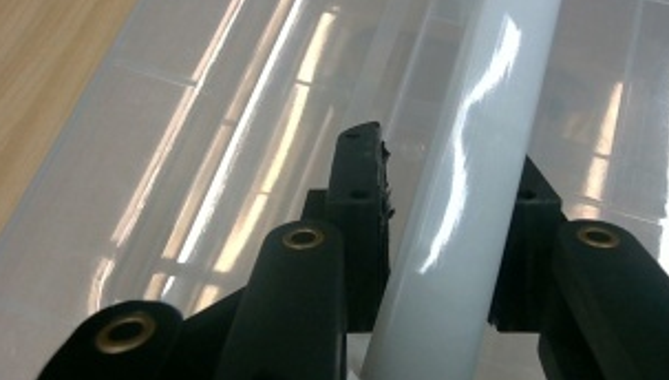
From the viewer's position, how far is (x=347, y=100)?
31.7 centimetres

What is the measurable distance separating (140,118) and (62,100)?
0.059 m

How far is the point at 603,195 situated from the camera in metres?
0.277

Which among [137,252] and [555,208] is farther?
[137,252]

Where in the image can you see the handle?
[471,160]

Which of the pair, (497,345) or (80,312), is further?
(80,312)

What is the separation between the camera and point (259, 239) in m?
0.296

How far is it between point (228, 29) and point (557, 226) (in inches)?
12.39

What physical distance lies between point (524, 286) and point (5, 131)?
0.370 metres

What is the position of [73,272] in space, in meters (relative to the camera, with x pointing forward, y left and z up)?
(0.308, 0.155, -0.049)

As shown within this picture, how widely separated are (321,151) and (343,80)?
5.3 centimetres

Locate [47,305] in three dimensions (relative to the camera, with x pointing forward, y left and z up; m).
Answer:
(0.304, 0.168, -0.068)

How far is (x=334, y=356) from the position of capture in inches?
2.17

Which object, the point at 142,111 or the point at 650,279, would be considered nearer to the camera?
the point at 650,279

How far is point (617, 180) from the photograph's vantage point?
278 millimetres

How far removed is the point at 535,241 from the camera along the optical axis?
0.080m

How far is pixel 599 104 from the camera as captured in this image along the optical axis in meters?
0.293

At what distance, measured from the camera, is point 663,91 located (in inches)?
11.41
